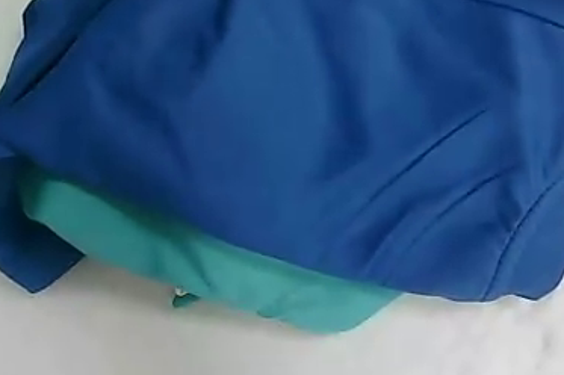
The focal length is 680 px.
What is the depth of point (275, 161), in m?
0.247
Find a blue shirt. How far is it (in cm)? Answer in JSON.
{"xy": [342, 97], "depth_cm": 24.9}
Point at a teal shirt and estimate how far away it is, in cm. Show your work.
Pixel: (223, 272)
Edges: (23, 203), (367, 320)
Size in the image = sqrt((367 - 23)**2 + (320 - 203)**2) = 363 px
True size ~ 14.0 cm
Depth = focal length * true size / size in the image = 680 * 14.0 / 363 = 26.2 cm
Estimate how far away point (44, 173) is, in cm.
24.6
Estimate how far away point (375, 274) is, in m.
0.258
